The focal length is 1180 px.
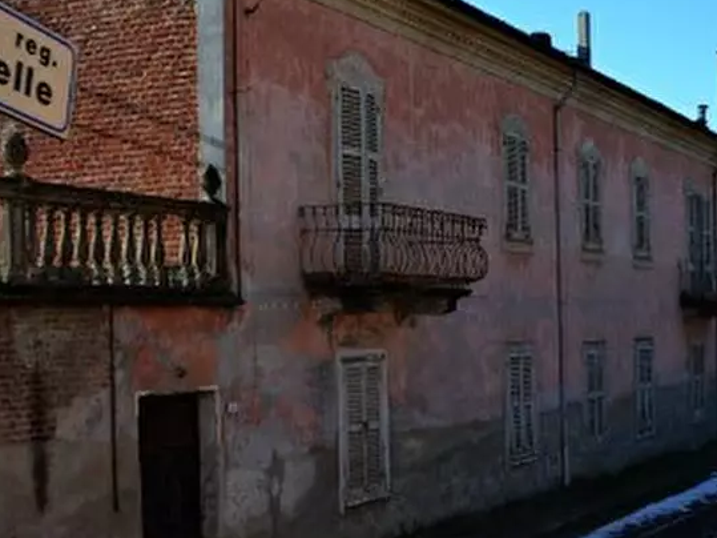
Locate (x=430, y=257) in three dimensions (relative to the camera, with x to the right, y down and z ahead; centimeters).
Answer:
(93, -14, 1541)

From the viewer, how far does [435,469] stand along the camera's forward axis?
1640cm

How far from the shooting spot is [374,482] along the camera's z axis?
14934 mm

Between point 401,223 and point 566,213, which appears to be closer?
point 401,223

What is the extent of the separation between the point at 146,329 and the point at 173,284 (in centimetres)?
68

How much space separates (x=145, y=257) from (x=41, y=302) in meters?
1.55

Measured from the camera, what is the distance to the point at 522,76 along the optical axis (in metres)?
19.7

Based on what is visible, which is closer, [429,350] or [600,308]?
[429,350]

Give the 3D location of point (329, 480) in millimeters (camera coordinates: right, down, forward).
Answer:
(-350, 2534, 14034)

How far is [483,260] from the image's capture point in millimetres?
16994

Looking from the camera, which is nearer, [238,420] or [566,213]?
[238,420]

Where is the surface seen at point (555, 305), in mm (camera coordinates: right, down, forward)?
(3414, 642, 20615)

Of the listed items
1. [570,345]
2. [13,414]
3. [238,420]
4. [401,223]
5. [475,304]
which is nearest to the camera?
[13,414]

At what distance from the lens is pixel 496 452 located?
59.8 ft

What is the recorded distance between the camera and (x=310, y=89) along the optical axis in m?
14.2

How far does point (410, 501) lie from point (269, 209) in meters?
4.78

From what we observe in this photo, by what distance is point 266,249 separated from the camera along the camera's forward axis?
13203 mm

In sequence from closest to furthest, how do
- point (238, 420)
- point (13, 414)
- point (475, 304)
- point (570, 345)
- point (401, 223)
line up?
point (13, 414) < point (238, 420) < point (401, 223) < point (475, 304) < point (570, 345)

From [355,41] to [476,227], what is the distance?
329 cm

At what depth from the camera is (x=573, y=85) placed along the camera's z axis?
21.5 m

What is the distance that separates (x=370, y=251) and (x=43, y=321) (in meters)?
4.86

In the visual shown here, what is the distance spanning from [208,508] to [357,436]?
310 centimetres

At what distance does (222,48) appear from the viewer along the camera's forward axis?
503 inches
